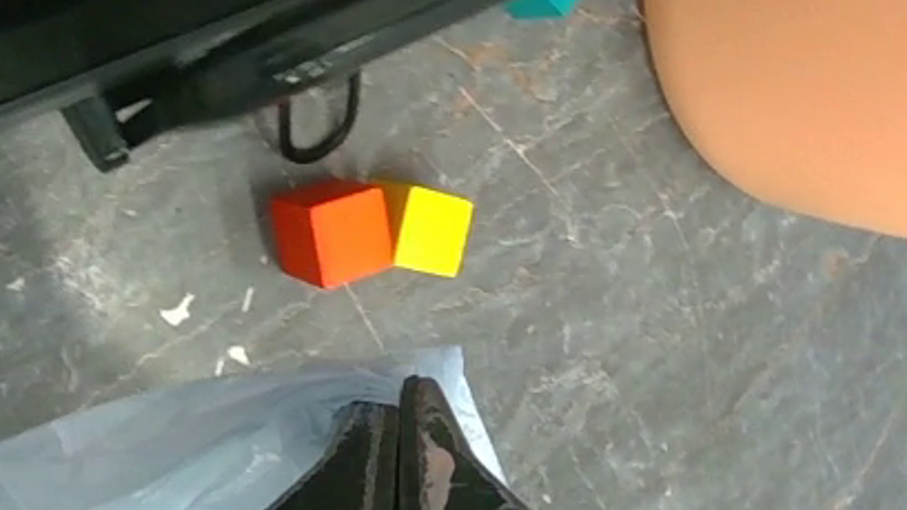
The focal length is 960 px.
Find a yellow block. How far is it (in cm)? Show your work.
Position in the image: (433, 216)
Edge pixels: (411, 269), (427, 189)
Apparent size = √((427 − 411)² + (269 − 189)²) = 82 px
Real size ≈ 2.5 cm
Depth = focal length × real size / apparent size = 960 × 2.5 / 82 = 29.3 cm
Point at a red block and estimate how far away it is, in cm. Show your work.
Position in the image: (329, 216)
Edge pixels: (278, 245), (386, 221)
Apparent size = √((386 − 278)² + (245 − 221)²) = 111 px
Real size ≈ 3.3 cm
Depth = focal length × real size / apparent size = 960 × 3.3 / 111 = 28.5 cm
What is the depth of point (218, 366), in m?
0.291
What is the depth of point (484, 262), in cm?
34.7
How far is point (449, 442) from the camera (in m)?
0.113
